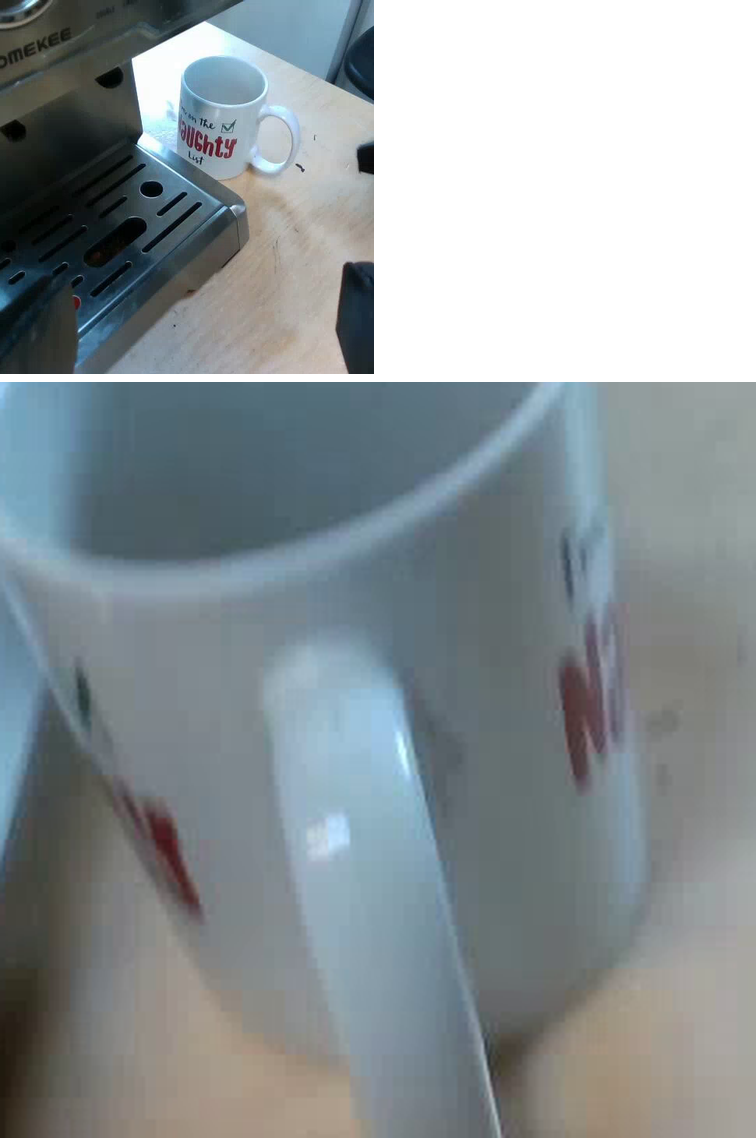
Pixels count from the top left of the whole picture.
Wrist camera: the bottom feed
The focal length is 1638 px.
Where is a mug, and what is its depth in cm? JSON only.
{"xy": [334, 647], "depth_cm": 19.5}
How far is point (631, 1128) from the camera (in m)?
0.244
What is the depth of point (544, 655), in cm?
21.3
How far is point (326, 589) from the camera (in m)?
0.191
